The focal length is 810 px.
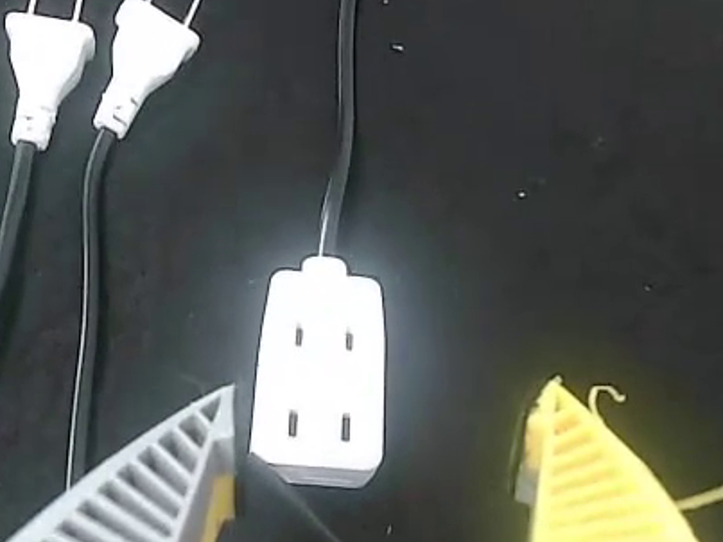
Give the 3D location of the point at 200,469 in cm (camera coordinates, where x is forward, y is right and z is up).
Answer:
(10.9, -2.2, -2.7)

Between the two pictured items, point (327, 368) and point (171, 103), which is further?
point (171, 103)

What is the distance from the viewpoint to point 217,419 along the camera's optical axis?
0.12 metres

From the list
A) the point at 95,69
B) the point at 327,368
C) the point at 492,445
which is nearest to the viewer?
the point at 327,368

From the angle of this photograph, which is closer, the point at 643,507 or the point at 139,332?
the point at 643,507

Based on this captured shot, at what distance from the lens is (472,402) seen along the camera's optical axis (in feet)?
0.71

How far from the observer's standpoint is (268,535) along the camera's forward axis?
191 millimetres

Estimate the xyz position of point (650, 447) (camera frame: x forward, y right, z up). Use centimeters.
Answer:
(21.7, 7.6, -4.7)

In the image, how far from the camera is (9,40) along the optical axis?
0.811 ft

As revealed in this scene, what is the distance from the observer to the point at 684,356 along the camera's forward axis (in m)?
0.23

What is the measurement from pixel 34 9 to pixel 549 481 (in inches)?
8.69

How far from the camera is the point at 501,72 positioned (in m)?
0.29

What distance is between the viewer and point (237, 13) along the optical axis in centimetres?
27.6

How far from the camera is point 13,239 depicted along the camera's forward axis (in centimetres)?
20.5

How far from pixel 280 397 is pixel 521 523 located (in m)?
0.07

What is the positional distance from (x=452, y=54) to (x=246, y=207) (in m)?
0.10

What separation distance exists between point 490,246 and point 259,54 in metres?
0.10

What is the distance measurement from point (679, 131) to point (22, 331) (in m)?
0.22

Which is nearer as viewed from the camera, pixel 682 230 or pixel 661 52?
pixel 682 230

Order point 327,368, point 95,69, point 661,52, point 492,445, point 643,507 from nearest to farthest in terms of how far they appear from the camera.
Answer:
point 643,507 → point 327,368 → point 492,445 → point 95,69 → point 661,52

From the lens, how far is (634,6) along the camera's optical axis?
1.031ft

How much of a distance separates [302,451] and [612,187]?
0.14m

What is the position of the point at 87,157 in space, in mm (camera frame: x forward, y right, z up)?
(227, -77, 32)
